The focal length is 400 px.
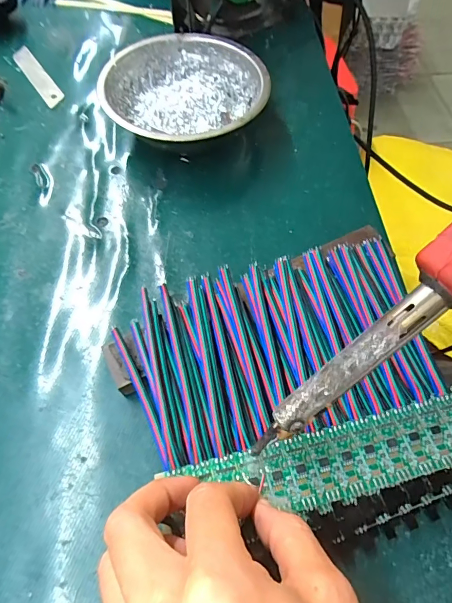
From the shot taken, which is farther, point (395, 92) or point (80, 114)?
point (395, 92)

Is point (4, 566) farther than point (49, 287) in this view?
No

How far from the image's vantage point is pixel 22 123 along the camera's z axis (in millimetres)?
345

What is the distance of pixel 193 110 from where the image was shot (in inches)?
12.56

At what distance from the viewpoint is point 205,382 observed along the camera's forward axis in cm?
21.6

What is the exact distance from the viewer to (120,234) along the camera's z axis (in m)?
0.284

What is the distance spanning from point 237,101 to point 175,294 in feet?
0.612

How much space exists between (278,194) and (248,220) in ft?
0.116

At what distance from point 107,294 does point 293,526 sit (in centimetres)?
17.3

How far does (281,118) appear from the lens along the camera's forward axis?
1.129 ft

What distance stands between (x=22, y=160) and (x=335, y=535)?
34.0cm

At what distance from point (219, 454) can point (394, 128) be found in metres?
1.531

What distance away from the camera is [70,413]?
225mm

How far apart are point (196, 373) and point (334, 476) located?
8.6 centimetres

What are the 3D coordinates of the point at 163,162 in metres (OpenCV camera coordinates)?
(-0.050, -0.111, 0.317)

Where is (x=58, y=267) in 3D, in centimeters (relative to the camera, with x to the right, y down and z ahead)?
(-11.3, -2.3, 27.0)

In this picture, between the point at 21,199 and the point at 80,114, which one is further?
the point at 80,114

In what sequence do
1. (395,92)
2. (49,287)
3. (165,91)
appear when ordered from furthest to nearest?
(395,92), (165,91), (49,287)

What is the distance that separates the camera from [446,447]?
198 mm

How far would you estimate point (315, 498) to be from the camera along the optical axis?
189 millimetres

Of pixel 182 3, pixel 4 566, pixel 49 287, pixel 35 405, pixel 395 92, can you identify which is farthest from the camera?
pixel 395 92

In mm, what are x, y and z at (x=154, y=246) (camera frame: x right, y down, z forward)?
(-50, -39, 280)

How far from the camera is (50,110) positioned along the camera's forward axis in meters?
0.353
